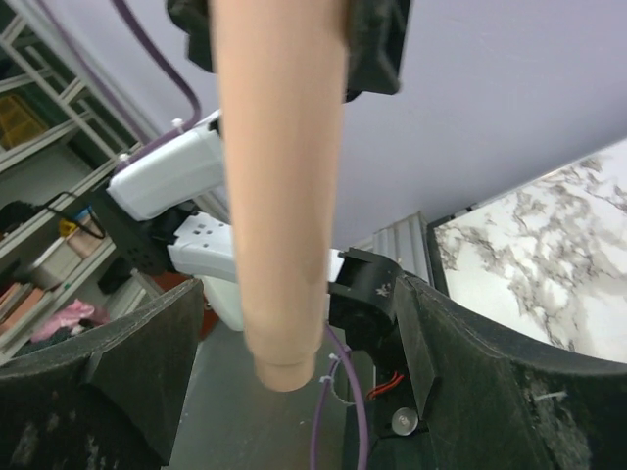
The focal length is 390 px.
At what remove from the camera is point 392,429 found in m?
0.399

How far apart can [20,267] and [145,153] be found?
1.805 m

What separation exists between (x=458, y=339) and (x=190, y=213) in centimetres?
40.1

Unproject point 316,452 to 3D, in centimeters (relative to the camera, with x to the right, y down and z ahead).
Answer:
(0.0, 24.7, 43.7)

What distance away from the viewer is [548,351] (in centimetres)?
7.7

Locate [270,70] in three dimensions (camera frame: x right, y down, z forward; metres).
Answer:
(-0.010, -0.037, 0.085)

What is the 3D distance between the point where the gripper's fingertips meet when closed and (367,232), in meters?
0.583

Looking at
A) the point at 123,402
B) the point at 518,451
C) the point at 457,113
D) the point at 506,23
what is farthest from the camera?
the point at 457,113

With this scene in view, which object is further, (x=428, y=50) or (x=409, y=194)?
(x=409, y=194)

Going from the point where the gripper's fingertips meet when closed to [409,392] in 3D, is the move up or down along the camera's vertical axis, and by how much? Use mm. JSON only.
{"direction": "down", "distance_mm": 149}

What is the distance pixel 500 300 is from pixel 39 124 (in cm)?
244.7

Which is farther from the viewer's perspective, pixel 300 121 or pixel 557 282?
pixel 557 282

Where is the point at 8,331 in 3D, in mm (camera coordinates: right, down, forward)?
(-1247, 379, 1534)

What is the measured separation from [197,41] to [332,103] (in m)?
0.055

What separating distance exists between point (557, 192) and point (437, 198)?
187 millimetres

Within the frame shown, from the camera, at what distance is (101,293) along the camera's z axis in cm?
230.1

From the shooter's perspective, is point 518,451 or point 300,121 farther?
point 300,121

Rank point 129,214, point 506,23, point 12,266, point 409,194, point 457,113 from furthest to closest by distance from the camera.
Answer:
point 12,266
point 409,194
point 457,113
point 506,23
point 129,214

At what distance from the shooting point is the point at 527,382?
0.205 ft

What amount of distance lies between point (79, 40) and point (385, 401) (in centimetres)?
65.6

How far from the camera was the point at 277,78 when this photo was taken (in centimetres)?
8.5

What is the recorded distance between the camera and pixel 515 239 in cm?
49.8

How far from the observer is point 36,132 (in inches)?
79.84

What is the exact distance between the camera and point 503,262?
482mm

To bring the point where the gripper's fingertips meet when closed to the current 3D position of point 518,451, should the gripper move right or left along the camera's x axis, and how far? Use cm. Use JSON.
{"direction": "right", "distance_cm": 4.2}

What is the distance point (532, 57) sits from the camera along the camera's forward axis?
515 mm

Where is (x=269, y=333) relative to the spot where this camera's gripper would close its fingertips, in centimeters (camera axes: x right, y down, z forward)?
(-1.0, 1.2, -2.1)
